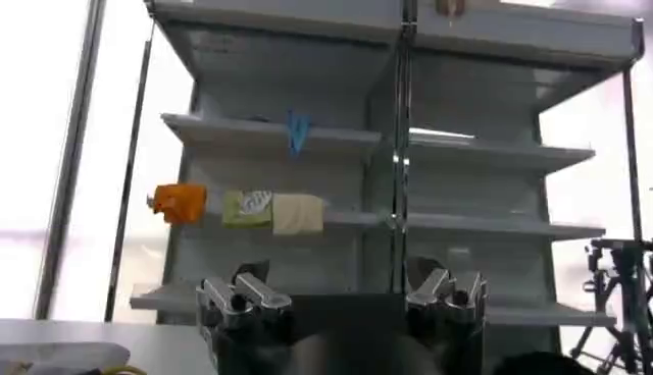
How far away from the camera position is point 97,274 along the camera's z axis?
175.8 centimetres

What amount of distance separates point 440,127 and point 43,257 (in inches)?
84.87

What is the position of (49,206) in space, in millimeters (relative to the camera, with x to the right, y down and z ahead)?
(-1528, 67, 1818)

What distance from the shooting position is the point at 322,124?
5.821 ft

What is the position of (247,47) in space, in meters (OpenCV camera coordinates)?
(-0.367, -0.647, 1.486)

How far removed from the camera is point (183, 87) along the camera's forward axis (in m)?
1.859

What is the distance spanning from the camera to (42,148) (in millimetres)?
1852

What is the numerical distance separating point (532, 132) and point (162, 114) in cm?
178.4

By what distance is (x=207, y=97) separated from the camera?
1.736 metres

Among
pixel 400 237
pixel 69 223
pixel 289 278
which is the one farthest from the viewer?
pixel 69 223

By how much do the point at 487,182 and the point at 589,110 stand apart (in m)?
0.674

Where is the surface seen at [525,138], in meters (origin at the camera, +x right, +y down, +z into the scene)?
(1.026, -0.294, 1.763)

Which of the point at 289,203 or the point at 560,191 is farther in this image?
the point at 560,191

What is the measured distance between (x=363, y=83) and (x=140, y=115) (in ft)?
3.316

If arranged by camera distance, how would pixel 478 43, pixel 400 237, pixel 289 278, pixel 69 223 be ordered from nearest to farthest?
pixel 400 237, pixel 478 43, pixel 289 278, pixel 69 223

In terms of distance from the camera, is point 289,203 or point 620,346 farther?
point 620,346

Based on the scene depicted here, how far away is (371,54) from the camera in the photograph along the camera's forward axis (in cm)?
145.6

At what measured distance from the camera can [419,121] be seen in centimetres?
162.6

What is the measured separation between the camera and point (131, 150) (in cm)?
116.9

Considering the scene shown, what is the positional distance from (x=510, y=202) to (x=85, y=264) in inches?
88.97

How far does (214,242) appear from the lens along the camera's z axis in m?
1.599

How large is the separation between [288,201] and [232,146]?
1.591 feet

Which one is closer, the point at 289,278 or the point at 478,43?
the point at 478,43
